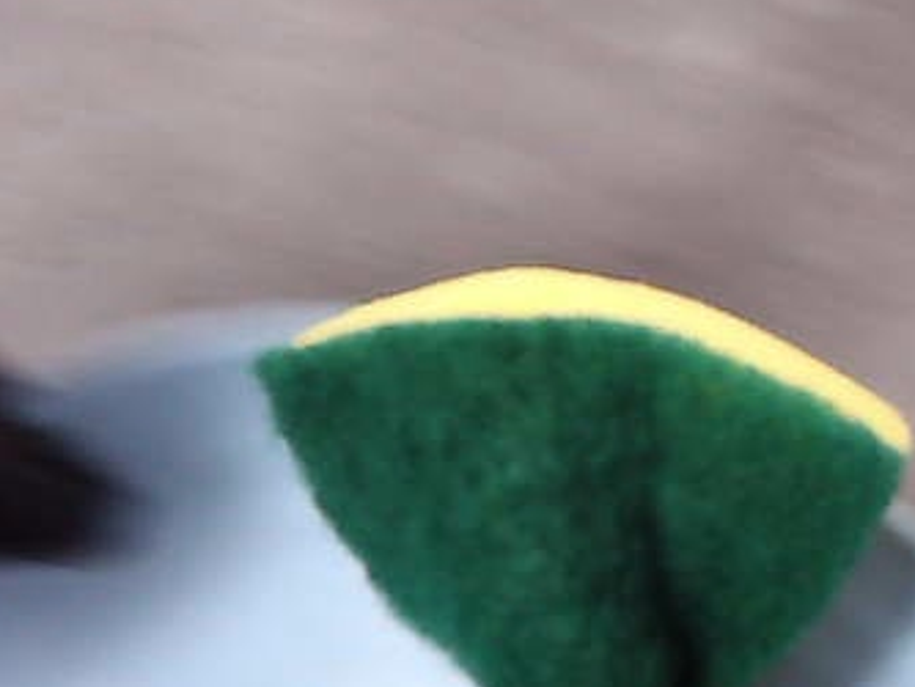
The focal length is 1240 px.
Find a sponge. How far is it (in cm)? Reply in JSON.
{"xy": [594, 479], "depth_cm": 11.1}
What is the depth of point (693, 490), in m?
0.118
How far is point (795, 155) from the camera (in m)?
0.361
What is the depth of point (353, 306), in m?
0.350
